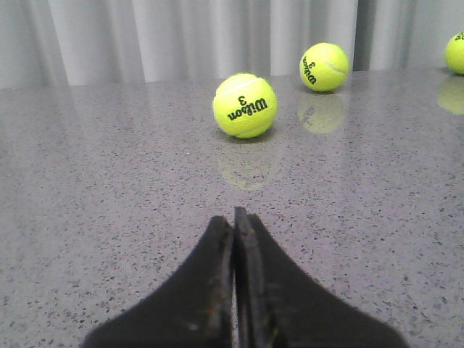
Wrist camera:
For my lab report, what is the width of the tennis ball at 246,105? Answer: About 2.5 inches across.
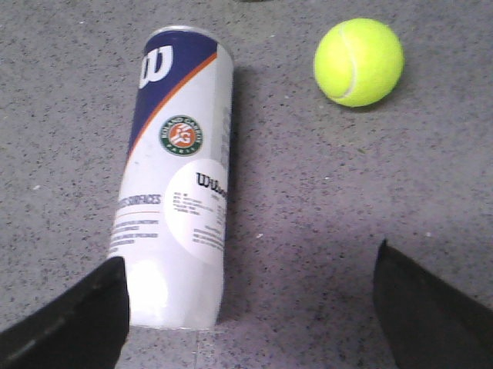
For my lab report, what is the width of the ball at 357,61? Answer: About 2.5 inches across.
